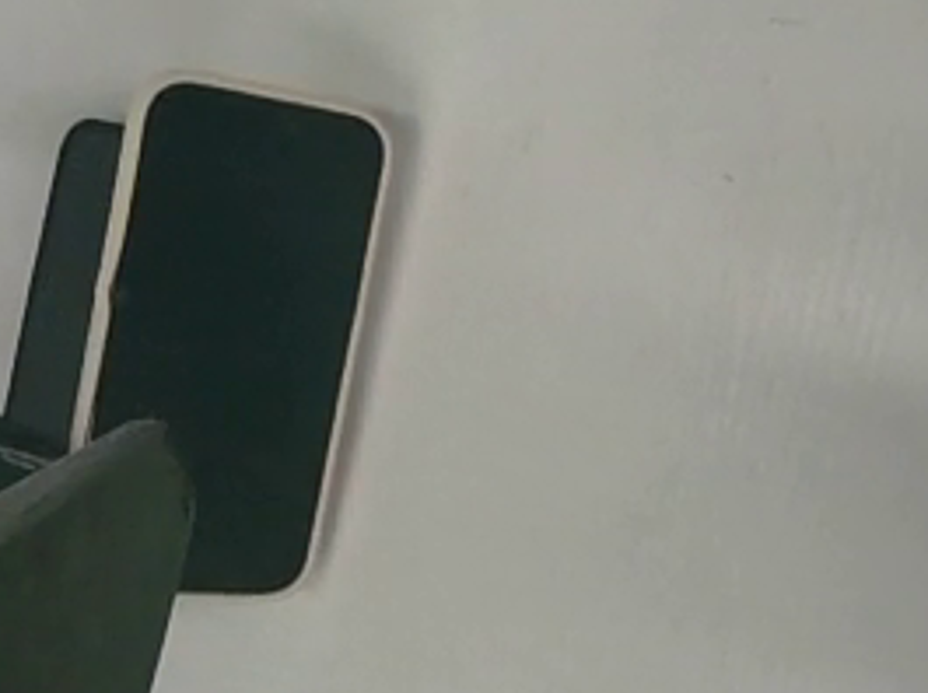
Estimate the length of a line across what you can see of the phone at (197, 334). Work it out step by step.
True span ≈ 7.5 cm
Edges: (93, 315), (351, 363)
Apparent span = √((351 - 93)² + (363 - 315)²) = 262 px
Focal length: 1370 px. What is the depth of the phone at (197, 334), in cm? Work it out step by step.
Distance = focal length × true span / apparent span = 1370 × 7.5 / 262 = 39.2 cm
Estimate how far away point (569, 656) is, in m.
0.372
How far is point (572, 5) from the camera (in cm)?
39.1
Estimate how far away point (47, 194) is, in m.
0.499
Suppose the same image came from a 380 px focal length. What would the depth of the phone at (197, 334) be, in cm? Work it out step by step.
Distance = focal length × true span / apparent span = 380 × 7.5 / 262 = 10.9 cm
